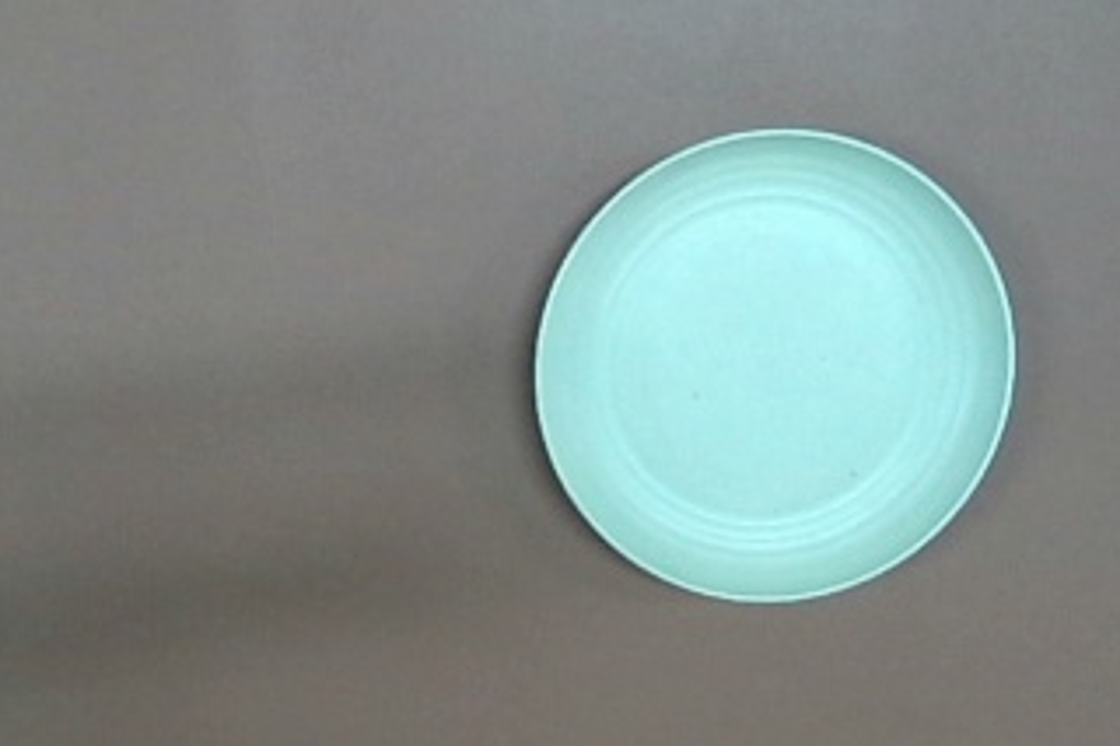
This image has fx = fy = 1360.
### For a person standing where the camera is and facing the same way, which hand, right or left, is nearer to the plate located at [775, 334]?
right

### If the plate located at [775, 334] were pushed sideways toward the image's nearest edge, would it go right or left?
right

